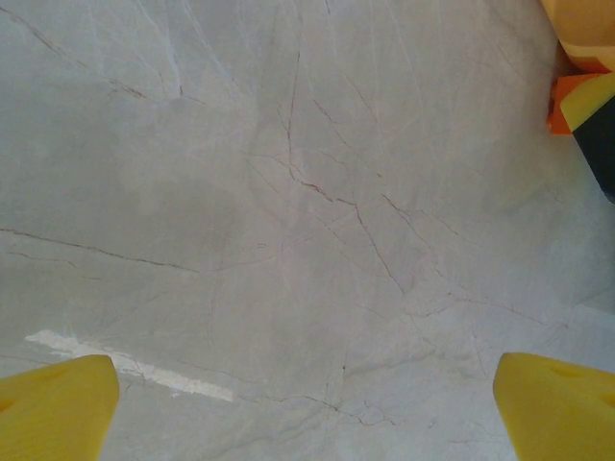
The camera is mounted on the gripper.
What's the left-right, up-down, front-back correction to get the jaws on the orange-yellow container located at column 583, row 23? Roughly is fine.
right: 5in, up: 3in, forward: 5in

